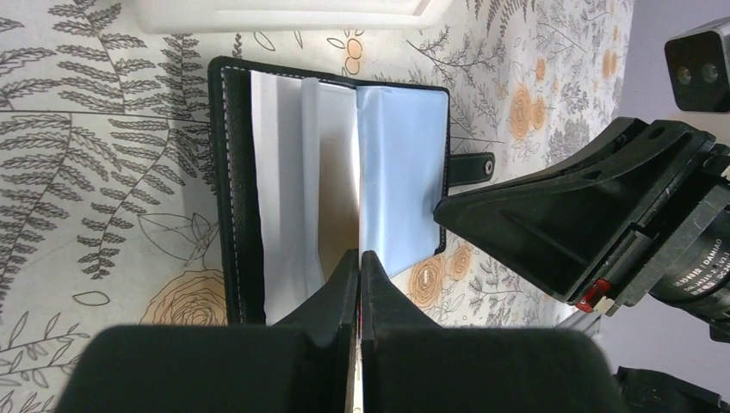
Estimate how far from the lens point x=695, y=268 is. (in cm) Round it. Estimated at 18 cm.
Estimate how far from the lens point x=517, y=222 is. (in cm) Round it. Estimated at 19 cm.
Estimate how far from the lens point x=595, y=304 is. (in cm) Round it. Estimated at 18 cm.
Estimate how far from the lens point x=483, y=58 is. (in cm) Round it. Estimated at 26 cm.
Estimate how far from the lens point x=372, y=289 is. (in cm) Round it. Estimated at 10 cm.
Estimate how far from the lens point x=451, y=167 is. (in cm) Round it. Estimated at 24 cm.
